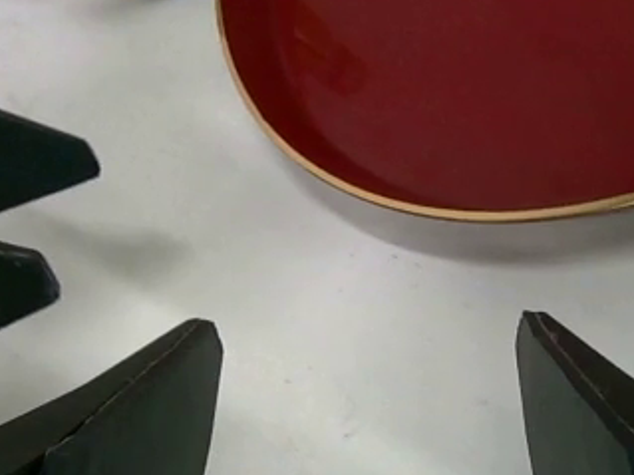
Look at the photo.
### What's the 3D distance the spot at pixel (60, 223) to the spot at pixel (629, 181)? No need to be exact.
274 millimetres.

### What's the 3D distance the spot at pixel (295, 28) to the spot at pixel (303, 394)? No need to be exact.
149 millimetres.

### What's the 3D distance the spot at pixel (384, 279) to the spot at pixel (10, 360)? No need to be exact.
206 millimetres.

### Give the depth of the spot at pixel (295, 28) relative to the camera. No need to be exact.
322 millimetres.

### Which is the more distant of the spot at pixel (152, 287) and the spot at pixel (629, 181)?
The spot at pixel (152, 287).

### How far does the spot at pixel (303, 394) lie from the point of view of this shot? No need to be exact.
268 millimetres.

